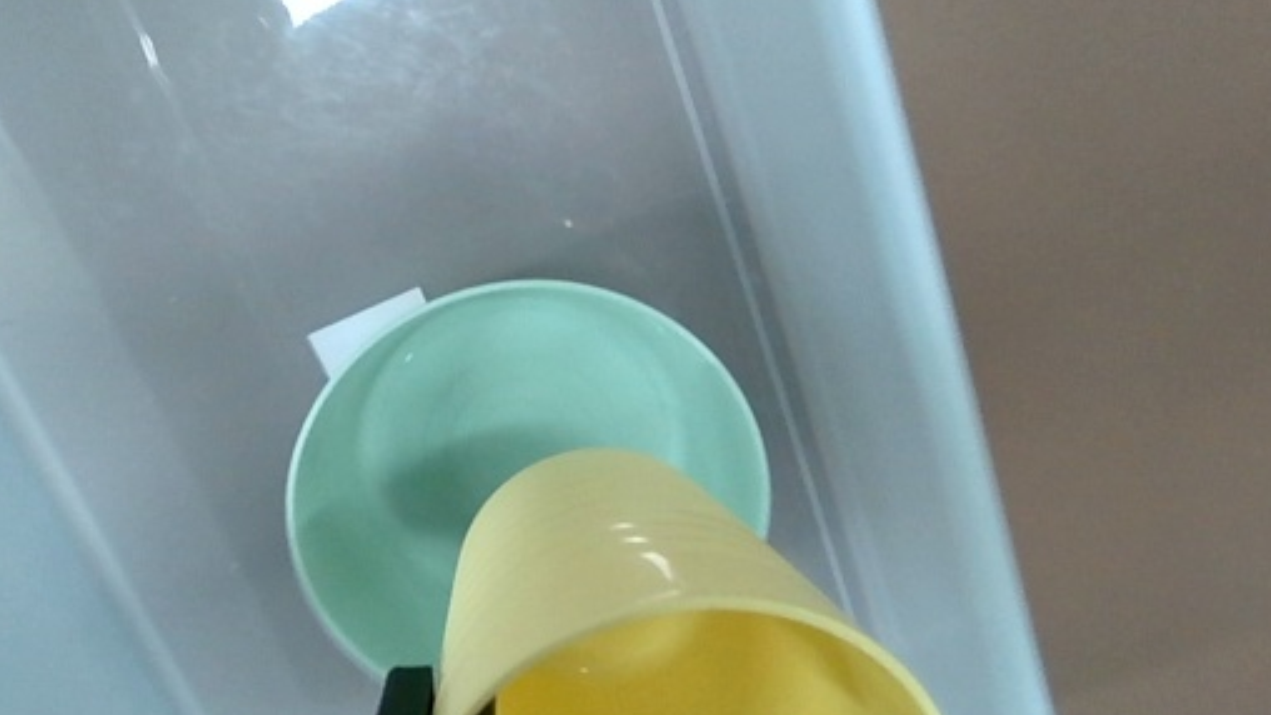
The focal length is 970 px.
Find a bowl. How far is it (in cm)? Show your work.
Location: (494, 433)
Endpoints: (287, 538), (725, 366)
Size in the image = sqrt((725 - 287)**2 + (538 - 366)**2) = 471 px
Actual size ~ 13.0 cm
Depth = focal length * actual size / size in the image = 970 * 13.0 / 471 = 26.8 cm
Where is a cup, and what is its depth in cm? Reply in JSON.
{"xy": [691, 683], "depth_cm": 20.2}
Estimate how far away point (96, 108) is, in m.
0.257
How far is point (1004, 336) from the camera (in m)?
0.282
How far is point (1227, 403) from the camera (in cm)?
29.0
